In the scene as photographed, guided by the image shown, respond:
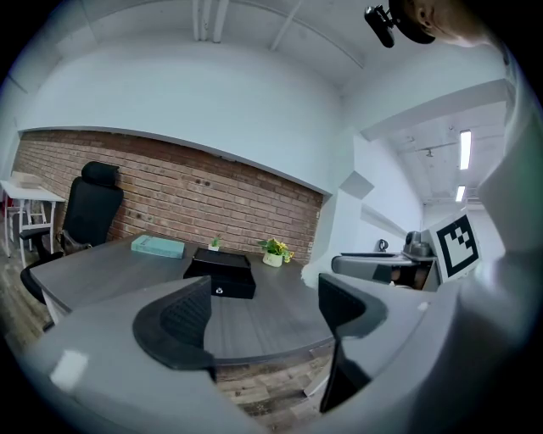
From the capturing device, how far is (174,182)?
0.79 m

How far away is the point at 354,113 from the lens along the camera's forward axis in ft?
3.76

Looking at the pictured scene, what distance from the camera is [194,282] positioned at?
0.217 feet

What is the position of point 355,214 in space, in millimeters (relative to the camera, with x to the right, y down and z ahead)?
(899, -10, 1207)

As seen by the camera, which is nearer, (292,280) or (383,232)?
(292,280)

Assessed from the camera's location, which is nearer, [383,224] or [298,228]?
[298,228]

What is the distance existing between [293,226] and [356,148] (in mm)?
974

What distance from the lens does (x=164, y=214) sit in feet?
2.52

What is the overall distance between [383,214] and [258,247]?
195.3 cm

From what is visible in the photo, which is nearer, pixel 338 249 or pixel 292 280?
pixel 292 280

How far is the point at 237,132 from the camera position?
81.9 centimetres

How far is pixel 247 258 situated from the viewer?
0.59m

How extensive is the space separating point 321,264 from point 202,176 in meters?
0.97

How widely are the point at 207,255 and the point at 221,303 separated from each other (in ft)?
0.82

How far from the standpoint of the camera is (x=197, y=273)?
447 mm

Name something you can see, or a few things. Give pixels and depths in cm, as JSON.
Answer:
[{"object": "black box", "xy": [221, 273], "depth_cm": 48.8}]

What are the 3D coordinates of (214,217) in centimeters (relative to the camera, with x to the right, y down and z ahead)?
(-41.8, 1.2, 90.5)

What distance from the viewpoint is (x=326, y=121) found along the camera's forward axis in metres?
1.15
